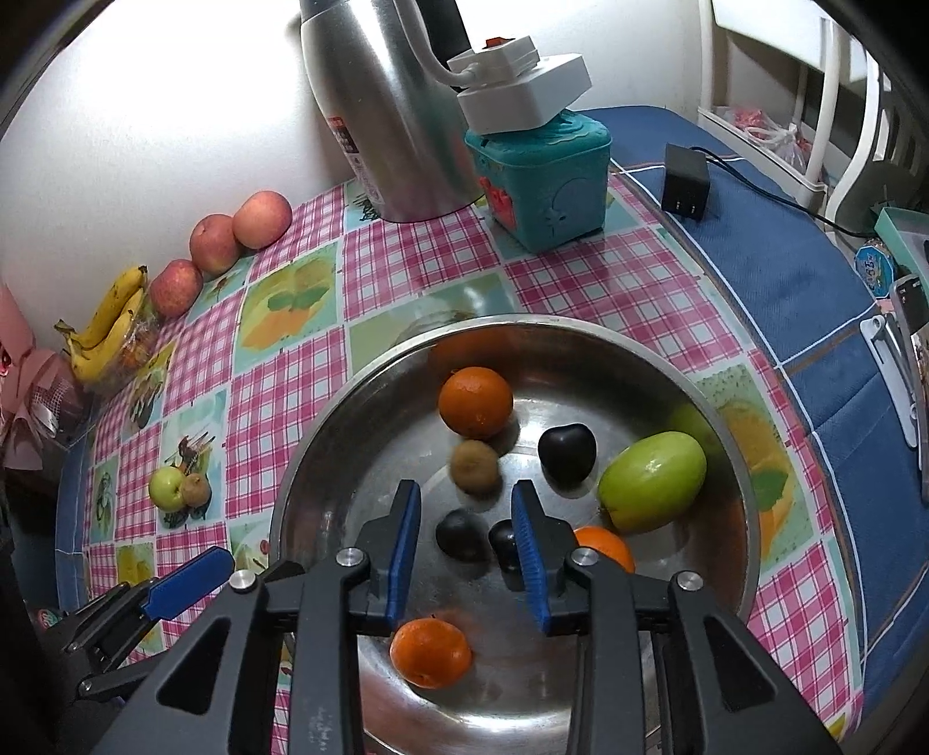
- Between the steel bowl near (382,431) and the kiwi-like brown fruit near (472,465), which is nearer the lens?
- the kiwi-like brown fruit
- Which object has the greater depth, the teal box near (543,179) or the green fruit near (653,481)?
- the teal box
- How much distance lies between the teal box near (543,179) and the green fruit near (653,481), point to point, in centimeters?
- ~17 cm
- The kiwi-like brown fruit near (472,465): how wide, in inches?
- ~1 in
